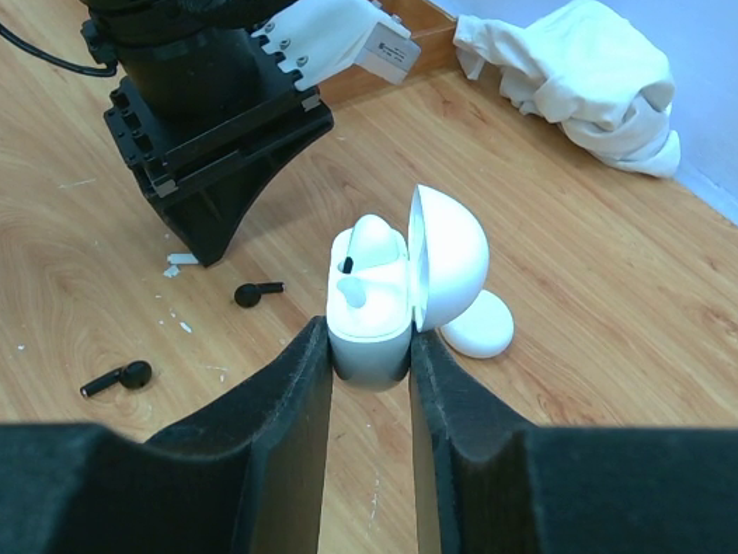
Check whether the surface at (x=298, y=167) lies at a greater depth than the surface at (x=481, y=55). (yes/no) no
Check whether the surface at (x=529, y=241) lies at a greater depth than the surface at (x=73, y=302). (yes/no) yes
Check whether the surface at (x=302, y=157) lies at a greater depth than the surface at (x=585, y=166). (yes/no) no
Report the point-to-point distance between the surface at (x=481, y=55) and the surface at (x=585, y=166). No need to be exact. 149 mm
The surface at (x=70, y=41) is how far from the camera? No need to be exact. 452 mm
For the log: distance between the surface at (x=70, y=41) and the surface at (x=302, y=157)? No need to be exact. 219 mm
